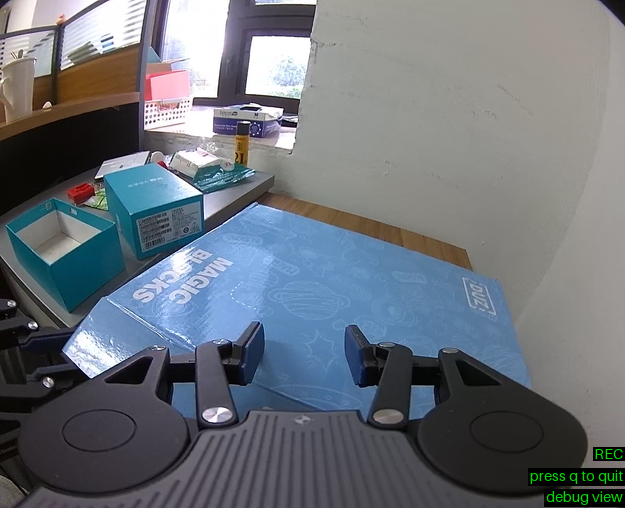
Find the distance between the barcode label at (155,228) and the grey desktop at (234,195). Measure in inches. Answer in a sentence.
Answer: Taking depth into account, the barcode label at (155,228) and the grey desktop at (234,195) are 7.4 inches apart.
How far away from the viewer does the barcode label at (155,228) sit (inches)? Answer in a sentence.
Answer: The depth of the barcode label at (155,228) is 10.8 inches.
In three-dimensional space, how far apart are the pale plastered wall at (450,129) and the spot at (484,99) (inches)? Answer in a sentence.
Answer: The actual distance between the pale plastered wall at (450,129) and the spot at (484,99) is close to 3.5 inches.
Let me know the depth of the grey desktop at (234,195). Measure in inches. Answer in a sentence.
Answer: The camera sees the grey desktop at (234,195) at a depth of 17.4 inches.
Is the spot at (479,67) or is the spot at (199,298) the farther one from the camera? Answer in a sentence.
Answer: Comparing the spot at (479,67) with the spot at (199,298), the object at greater depth is the spot at (479,67).
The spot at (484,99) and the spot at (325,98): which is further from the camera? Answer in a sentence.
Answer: Comparing the spot at (484,99) with the spot at (325,98), the object at greater depth is the spot at (325,98).
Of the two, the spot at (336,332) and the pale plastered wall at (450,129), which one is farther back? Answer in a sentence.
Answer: Looking at the spot at (336,332) and the pale plastered wall at (450,129), the one further back is the pale plastered wall at (450,129).
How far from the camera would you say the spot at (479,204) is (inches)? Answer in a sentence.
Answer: The estimated depth of the spot at (479,204) from the camera is 17.8 inches.
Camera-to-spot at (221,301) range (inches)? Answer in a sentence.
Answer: The spot at (221,301) is at a depth of 8.0 inches.
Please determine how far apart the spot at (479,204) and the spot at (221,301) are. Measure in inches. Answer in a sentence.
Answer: The distance separating the spot at (479,204) and the spot at (221,301) is roughly 18.5 inches.
